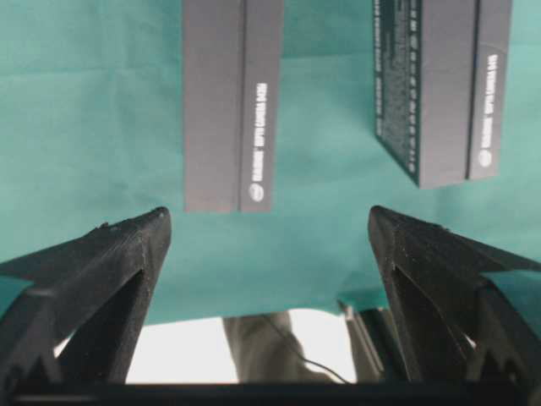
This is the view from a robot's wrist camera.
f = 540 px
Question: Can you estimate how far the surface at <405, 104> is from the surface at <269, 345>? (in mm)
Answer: 254 millimeters

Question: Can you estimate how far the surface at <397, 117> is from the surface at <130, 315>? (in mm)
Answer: 285 millimeters

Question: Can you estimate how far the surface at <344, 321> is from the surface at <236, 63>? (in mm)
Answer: 288 millimeters

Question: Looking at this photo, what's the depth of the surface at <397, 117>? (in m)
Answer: 0.375 meters

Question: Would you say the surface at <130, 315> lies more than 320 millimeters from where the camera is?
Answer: no

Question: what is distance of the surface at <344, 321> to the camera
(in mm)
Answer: 498 millimeters

